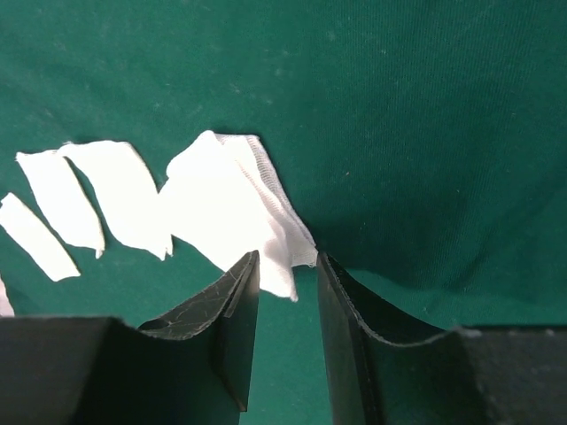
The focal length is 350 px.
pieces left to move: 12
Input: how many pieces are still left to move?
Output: 12 pieces
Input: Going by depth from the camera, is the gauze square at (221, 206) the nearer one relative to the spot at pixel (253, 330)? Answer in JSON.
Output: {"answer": false}
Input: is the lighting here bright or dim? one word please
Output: bright
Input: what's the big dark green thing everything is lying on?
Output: it looks like a green cloth spread out as a backdrop.
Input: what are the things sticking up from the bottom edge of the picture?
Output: black gripper fingers
